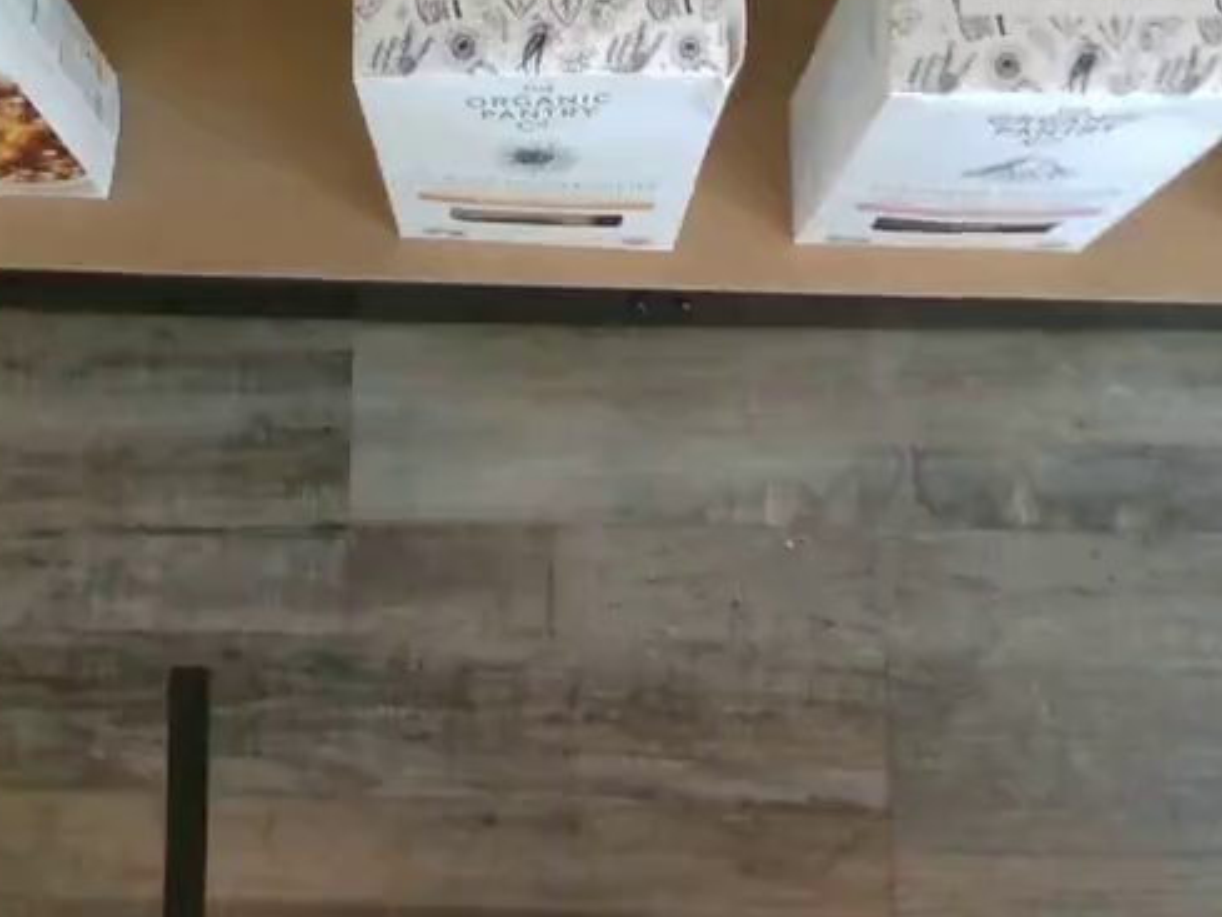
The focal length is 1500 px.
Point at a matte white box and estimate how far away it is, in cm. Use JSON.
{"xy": [541, 111], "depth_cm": 50.4}
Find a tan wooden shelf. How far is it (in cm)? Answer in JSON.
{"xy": [243, 231], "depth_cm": 66.2}
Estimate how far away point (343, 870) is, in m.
0.682
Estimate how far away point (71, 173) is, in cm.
63.5
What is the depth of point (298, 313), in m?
0.725
